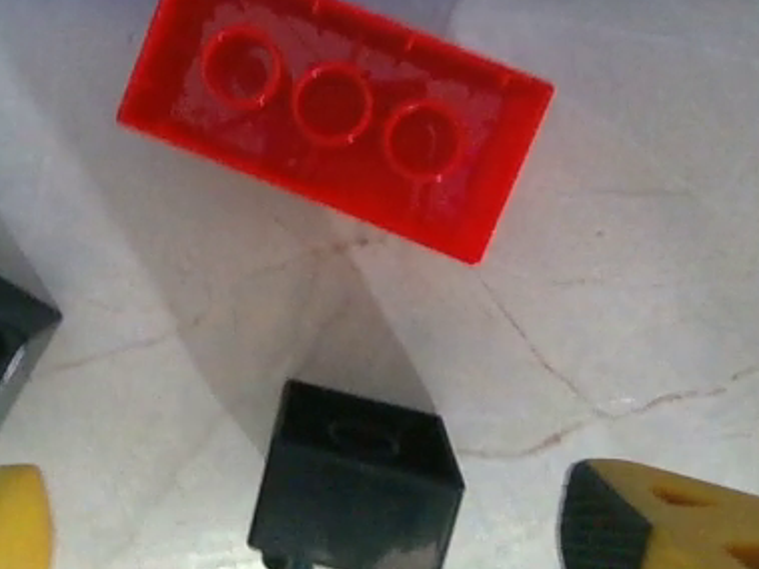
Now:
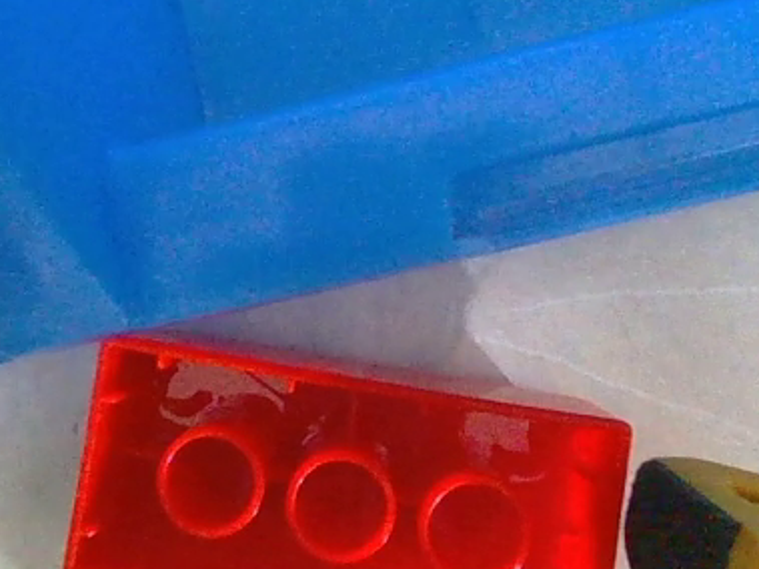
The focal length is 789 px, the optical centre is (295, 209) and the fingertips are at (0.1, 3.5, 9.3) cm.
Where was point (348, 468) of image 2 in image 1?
[343, 78]
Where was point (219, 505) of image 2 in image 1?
[242, 88]
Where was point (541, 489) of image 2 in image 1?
[476, 122]
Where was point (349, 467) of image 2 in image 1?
[343, 77]
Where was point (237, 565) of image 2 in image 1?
[245, 141]
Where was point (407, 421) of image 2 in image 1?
[393, 58]
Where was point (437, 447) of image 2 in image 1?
[410, 83]
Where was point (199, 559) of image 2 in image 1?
[217, 132]
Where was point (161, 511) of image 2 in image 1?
[197, 85]
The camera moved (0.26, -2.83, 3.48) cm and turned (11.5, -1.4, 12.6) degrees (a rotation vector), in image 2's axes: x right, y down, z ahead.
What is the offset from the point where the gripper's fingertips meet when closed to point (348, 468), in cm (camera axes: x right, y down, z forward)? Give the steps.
Same point in image 1: (343, 78)
Lens distortion: small
Without the rotation = (343, 78) rotated by (-11.5, 1.4, -12.6) degrees = (349, 227)
Parallax in y = 227 - 468 = -241 px
Pixels from centre = 227 - 209 = 18 px
Depth = (focal length × move down - pixels from centre × move ahead) / parallax = (789 × (-2.83) - 18 × 3.48) / (-241) = (-2232.87 - 62.64) / (-241) = -2295.51 / (-241) = 9.5 cm
Right of the camera = (x - centre x) × depth / focal length = (348 - 295) × 9.5 / 789 = 0.6 cm
Down from the camera = (y - centre y) × depth / focal length = (468 - 209) × 9.5 / 789 = 3.1 cm
From the fingertips = (right, down, depth) - fingertips = (0.6, 3.1, 9.5) - (0.1, 3.5, 9.3) = (0.5, -0.4, 0.2) cm
Between the fingers? yes
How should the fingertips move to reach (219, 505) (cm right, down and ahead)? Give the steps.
Same point in image 1: (242, 88)
Lens distortion: small
Without the rotation = (242, 88) rotated by (-11.5, 1.4, -12.6) degrees = (254, 258)
Parallax in y = 258 - 505 = -247 px
Pixels from centre = 258 - 209 = 49 px
Depth = (focal length × move down - pixels from centre × move ahead) / parallax = (789 × (-2.83) - 49 × 3.48) / (-247) = (-2232.87 - 170.52) / (-247) = -2403.39 / (-247) = 9.7 cm
Right of the camera = (x - centre x) × depth / focal length = (219 - 295) × 9.7 / 789 = -0.9 cm
Down from the camera = (y - centre y) × depth / focal length = (505 - 209) × 9.7 / 789 = 3.6 cm
From the fingertips = (right, down, depth) - fingertips = (-0.9, 3.6, 9.7) - (0.1, 3.5, 9.3) = (-1.0, 0.1, 0.4) cm
Between the fingers? yes
